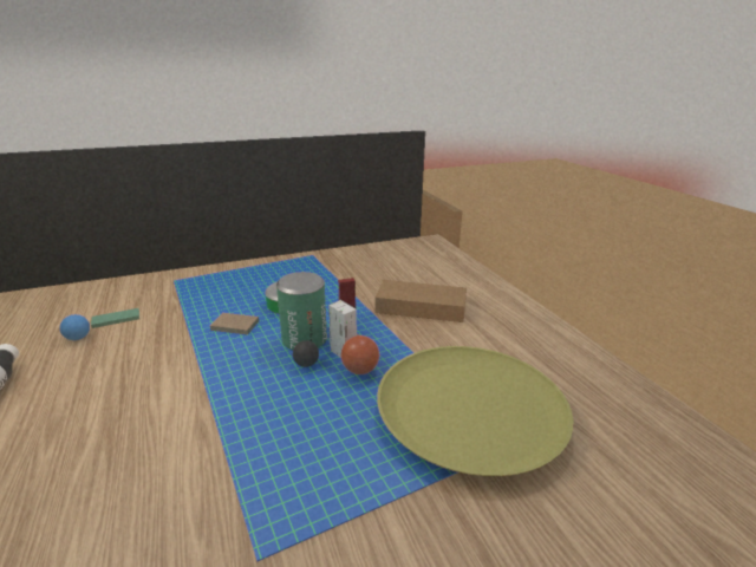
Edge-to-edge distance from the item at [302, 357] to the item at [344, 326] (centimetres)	3 cm
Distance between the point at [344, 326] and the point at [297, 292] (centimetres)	9 cm
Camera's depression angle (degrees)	26°
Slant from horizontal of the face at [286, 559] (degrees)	0°
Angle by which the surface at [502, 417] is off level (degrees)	0°
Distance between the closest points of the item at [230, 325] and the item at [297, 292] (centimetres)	6 cm
